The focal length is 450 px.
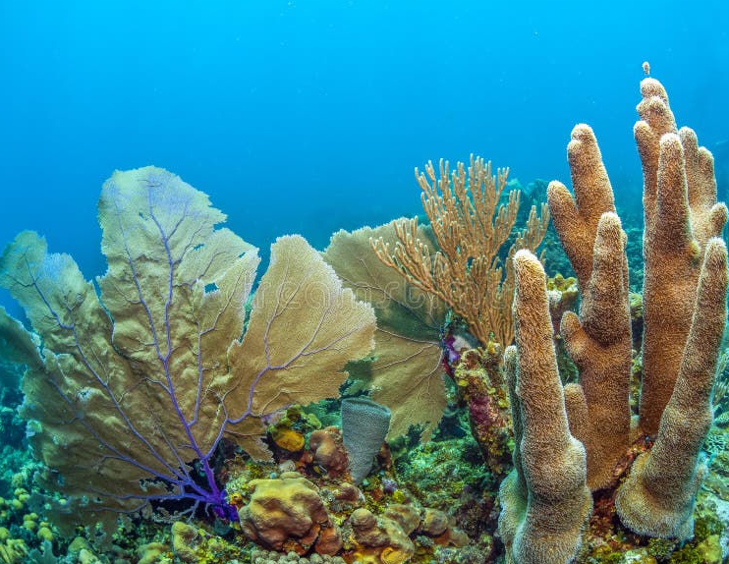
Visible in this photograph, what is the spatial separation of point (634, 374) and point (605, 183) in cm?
153

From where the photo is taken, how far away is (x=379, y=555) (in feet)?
9.19

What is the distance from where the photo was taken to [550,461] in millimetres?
1789

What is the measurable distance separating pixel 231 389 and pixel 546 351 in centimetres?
242

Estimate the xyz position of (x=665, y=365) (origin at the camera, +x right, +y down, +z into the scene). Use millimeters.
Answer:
(1403, 387, 2059)

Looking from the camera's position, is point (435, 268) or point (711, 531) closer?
point (711, 531)

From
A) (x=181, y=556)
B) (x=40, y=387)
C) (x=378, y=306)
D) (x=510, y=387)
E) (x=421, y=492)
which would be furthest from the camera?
(x=378, y=306)

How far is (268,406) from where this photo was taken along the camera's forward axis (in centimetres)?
340

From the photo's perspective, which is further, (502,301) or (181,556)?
(502,301)

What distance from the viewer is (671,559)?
6.61ft

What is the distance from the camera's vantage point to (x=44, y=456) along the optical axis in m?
3.16

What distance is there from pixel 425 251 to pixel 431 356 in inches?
50.0

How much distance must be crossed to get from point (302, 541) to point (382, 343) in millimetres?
2523

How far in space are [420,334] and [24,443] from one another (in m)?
7.49

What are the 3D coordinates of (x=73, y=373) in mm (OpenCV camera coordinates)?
(-2047, 647, 3206)

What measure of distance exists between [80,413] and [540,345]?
3124 millimetres

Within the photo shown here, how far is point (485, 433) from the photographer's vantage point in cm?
320

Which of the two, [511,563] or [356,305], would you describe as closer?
[511,563]

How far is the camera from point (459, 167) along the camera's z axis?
4.56 meters

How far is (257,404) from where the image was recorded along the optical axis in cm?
338

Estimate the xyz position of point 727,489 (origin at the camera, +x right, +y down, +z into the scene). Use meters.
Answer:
(2.26, 1.29, 2.74)

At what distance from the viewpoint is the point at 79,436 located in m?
3.22

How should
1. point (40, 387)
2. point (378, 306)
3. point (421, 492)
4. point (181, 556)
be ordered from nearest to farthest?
point (181, 556)
point (40, 387)
point (421, 492)
point (378, 306)
